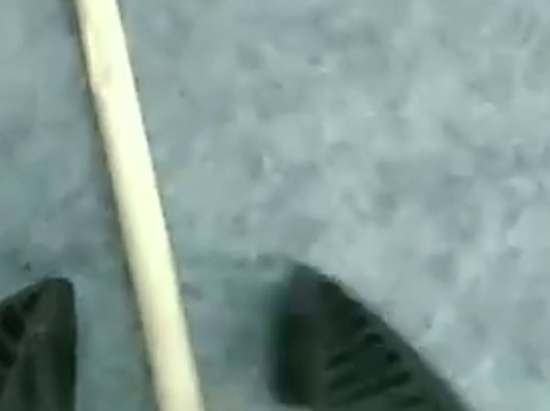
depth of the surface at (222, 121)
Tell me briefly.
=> Depth: 141 millimetres.
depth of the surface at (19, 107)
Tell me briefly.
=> Depth: 137 millimetres.
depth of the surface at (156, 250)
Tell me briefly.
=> Depth: 138 millimetres.
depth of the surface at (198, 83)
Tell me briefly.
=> Depth: 141 millimetres.
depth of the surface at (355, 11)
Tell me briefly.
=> Depth: 147 millimetres.
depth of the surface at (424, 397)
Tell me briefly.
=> Depth: 107 millimetres.
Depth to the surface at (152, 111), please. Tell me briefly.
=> 139 millimetres.
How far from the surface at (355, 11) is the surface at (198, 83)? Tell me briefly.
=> Close to 28 millimetres.
